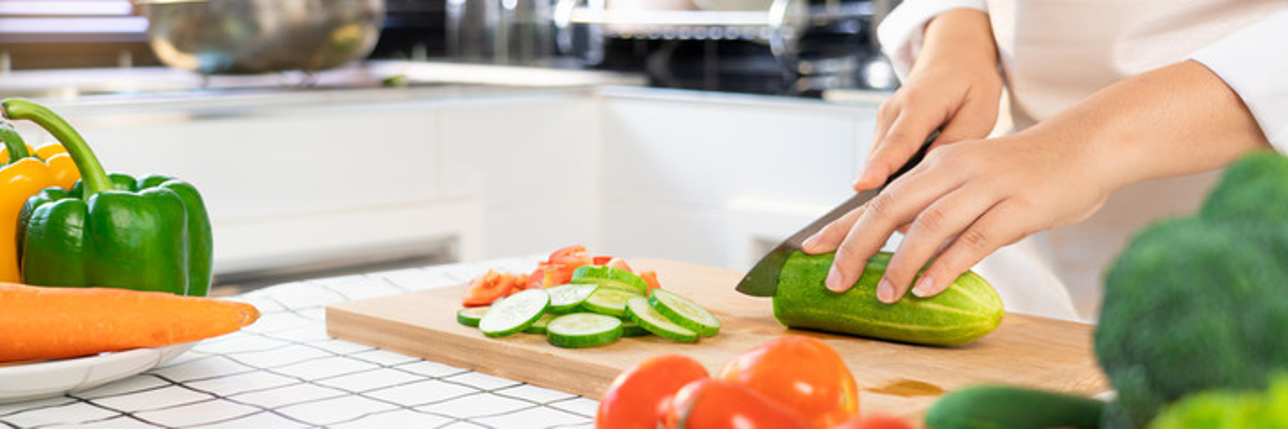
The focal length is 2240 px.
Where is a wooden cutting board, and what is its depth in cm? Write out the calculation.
Pixel: (745, 329)
Opposite edges: (331, 324), (1093, 361)
Apparent size = sqrt((1093 - 331)**2 + (361 - 324)**2) = 763 px
Real size ~ 42.3 cm
Depth = focal length * real size / apparent size = 2240 * 42.3 / 763 = 124.2 cm
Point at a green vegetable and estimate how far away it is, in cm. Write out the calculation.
Pixel: (877, 315)
Opposite edges: (775, 295), (1000, 319)
Apparent size = sqrt((1000 - 775)**2 + (319 - 295)**2) = 226 px
Real size ~ 12.7 cm
Depth = focal length * real size / apparent size = 2240 * 12.7 / 226 = 125.9 cm
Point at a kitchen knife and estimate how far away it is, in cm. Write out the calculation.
Pixel: (793, 243)
Opposite edges: (741, 292), (938, 134)
Apparent size = sqrt((938 - 741)**2 + (292 - 134)**2) = 253 px
Real size ~ 14.8 cm
Depth = focal length * real size / apparent size = 2240 * 14.8 / 253 = 131.0 cm
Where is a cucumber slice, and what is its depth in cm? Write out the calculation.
Pixel: (584, 329)
Opposite edges: (546, 333), (619, 328)
Apparent size = sqrt((619 - 546)**2 + (333 - 328)**2) = 73 px
Real size ~ 4.0 cm
Depth = focal length * real size / apparent size = 2240 * 4.0 / 73 = 122.7 cm
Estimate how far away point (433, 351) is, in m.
1.274
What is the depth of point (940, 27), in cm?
151.0
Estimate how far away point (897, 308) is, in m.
1.244
